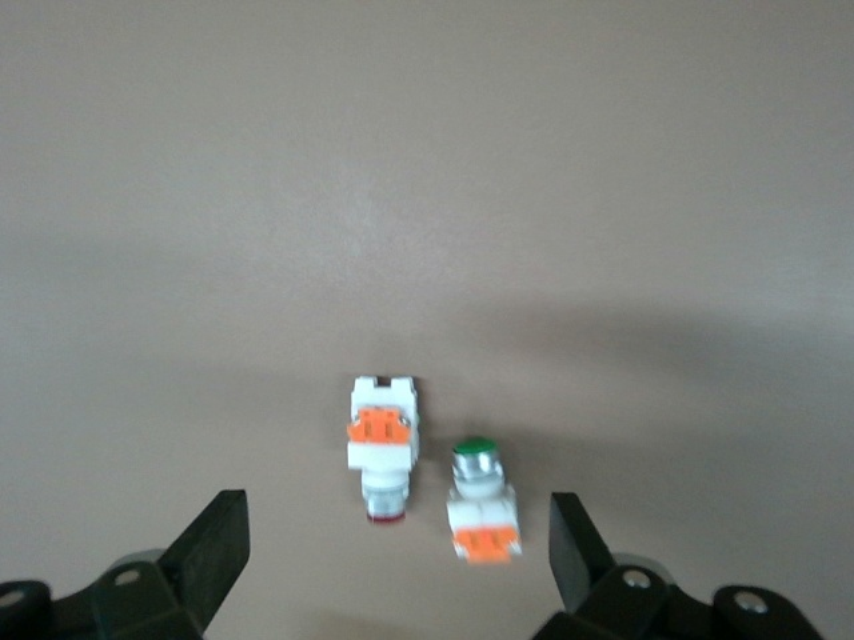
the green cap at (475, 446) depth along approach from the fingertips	13.4 centimetres
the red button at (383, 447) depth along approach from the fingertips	12.5 centimetres
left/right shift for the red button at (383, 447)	1.7 centimetres left
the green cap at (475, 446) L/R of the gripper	right
